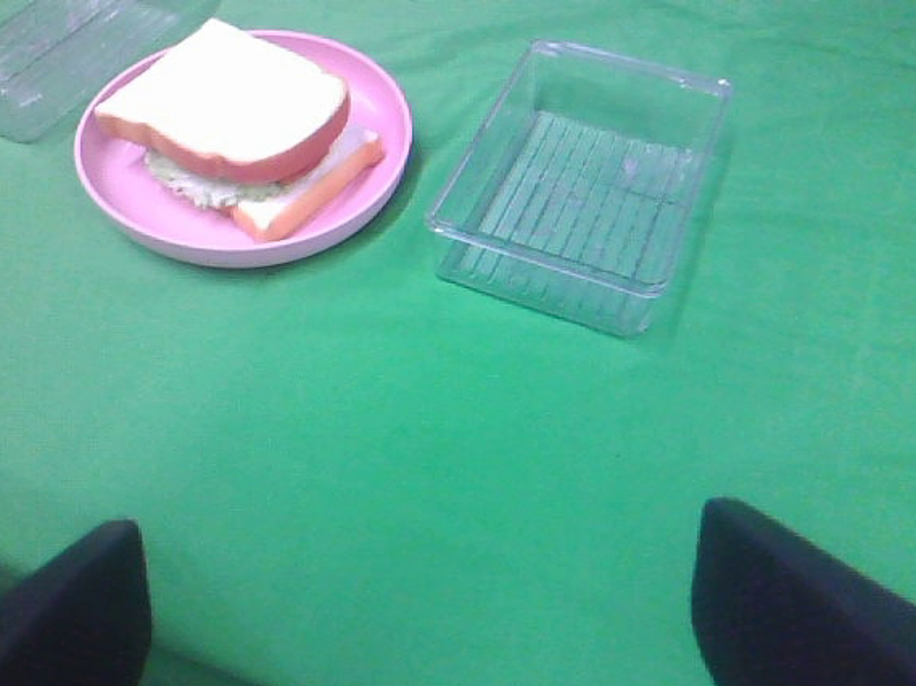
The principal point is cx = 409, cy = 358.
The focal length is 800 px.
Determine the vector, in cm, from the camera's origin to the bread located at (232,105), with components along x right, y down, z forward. (-10.5, -15.0, 48.0)
